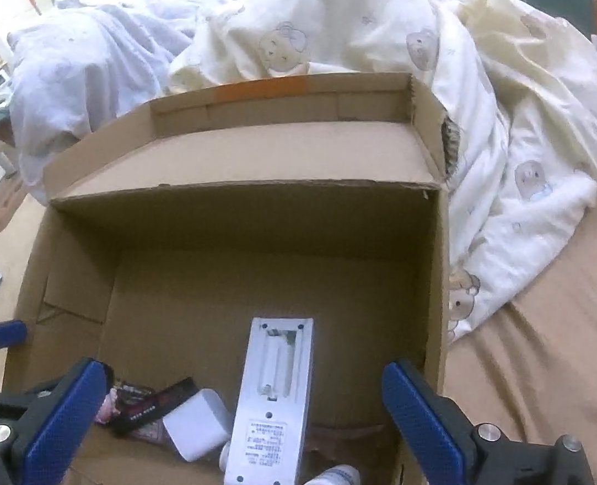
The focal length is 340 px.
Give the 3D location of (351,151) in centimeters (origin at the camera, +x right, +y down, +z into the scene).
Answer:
(3.4, -5.7, 20.8)

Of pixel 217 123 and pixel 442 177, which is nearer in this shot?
pixel 442 177

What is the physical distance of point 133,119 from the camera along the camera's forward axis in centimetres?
32.2

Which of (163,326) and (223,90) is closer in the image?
(163,326)

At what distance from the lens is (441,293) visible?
138mm

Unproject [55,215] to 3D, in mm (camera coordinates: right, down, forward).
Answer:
(-193, -26, 222)

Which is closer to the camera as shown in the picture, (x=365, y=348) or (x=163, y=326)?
(x=365, y=348)

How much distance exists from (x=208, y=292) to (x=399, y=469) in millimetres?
197

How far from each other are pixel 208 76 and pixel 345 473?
0.403 meters

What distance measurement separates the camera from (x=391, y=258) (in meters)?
0.242

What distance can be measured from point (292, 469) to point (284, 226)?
0.151m

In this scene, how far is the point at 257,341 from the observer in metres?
0.223

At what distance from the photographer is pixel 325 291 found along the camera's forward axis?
250mm

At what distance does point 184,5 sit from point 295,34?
50.1 centimetres

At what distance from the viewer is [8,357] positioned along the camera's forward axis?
17.1 centimetres

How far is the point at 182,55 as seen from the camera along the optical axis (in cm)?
41.5

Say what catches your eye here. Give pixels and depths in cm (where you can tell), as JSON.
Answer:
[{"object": "crumpled bear-print duvet", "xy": [360, 22], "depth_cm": 31.2}, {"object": "black pack", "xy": [153, 405], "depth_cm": 21.9}, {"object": "open cardboard box", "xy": [434, 297], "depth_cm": 15.0}, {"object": "long white charger", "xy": [274, 408], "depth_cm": 19.2}, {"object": "tan sheet", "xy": [580, 353]}, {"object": "white plug adapter", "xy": [197, 427], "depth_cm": 20.3}]

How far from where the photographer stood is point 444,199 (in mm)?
151
